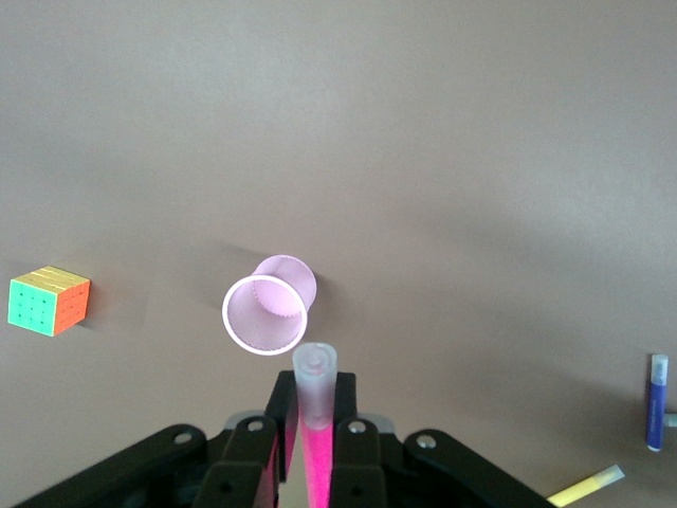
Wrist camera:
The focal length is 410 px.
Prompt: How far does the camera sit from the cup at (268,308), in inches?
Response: About 20.6 inches.

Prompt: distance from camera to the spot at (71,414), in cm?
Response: Somewhere near 60.2 centimeters.

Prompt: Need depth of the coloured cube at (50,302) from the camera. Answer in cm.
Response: The depth is 49.1 centimeters.

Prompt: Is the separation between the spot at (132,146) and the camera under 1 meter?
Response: Yes

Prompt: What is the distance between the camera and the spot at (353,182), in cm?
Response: Looks like 48.0 centimeters.

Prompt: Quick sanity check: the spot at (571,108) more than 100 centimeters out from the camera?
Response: No

